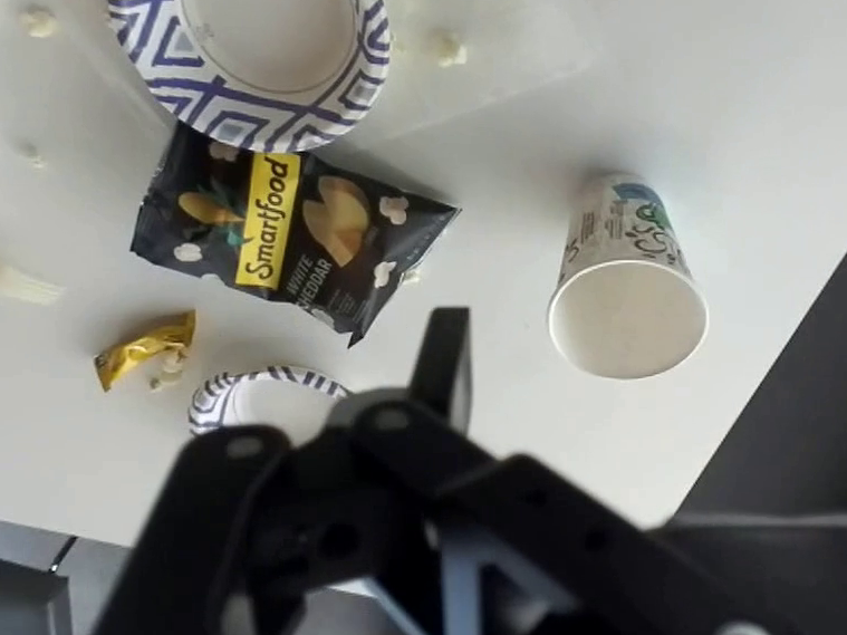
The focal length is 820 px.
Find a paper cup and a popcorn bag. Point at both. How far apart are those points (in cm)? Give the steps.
Paper cup: at (627, 315), depth ≈ 46.0 cm
Popcorn bag: at (310, 237), depth ≈ 51.7 cm
Difference across the image ≈ 19.9 cm
Depth difference = 51.7 - 46.0 = 5.7 cm
Straight-line distance = √(difference across the image² + depth difference²) = √(19.9² + 5.7²) = 20.7 cm
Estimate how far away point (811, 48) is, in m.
0.475
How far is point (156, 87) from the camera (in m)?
0.463
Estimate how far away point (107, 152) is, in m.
0.528
